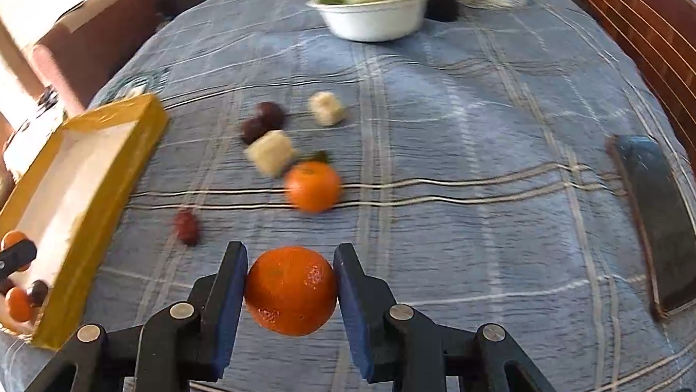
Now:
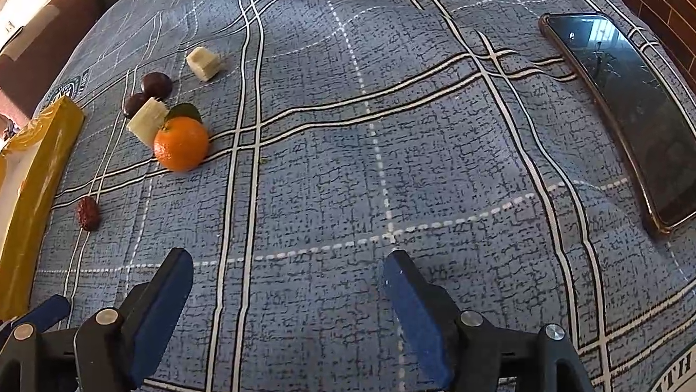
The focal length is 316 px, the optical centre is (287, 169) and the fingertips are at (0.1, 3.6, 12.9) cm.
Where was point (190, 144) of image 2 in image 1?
[327, 190]
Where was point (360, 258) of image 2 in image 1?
[471, 311]
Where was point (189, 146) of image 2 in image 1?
[325, 191]
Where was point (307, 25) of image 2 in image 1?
[425, 99]
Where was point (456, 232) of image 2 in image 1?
[536, 300]
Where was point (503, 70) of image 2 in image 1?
[580, 182]
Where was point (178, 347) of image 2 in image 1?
[302, 373]
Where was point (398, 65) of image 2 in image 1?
[505, 160]
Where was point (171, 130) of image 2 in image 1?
[312, 173]
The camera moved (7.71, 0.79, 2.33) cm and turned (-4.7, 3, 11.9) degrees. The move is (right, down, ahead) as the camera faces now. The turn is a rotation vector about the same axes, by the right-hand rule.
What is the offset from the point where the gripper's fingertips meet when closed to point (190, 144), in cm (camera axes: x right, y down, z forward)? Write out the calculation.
In image 1: (327, 190)
Lens distortion: small
With the camera's turn undone = (327, 190) rotated by (4.7, -3, -11.9) degrees = (311, 157)
Parallax in x = 311 − 190 = 121 px
Pixels from centre = 311 − 287 = 24 px
Depth = (focal length × move right − pixels from centre × move ahead) / parallax = (316 × 7.71 − 24 × 2.33) / 121 = (2436.36 − 55.92) / 121 = 2380.44 / 121 = 19.7 cm
Right of the camera ≈ -6.2 cm
Down from the camera ≈ -1.6 cm
Offset = (right, down, depth) − fingertips = (-6.2, -1.6, 19.7) − (0.1, 3.6, 12.9) = (-6.3, -5.2, 6.8) cm
Between the fingers? no
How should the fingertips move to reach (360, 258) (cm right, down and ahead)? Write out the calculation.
In image 1: (471, 311)
Lens distortion: too large to triangulate
Depth ≈ 12.8 cm
Right of the camera ≈ 3.1 cm
Down from the camera ≈ 3.8 cm
Offset = (right, down, depth) − fingertips = (3.1, 3.8, 12.8) − (0.1, 3.6, 12.9) = (3.0, 0.2, -0.1) cm
Between the fingers? maybe
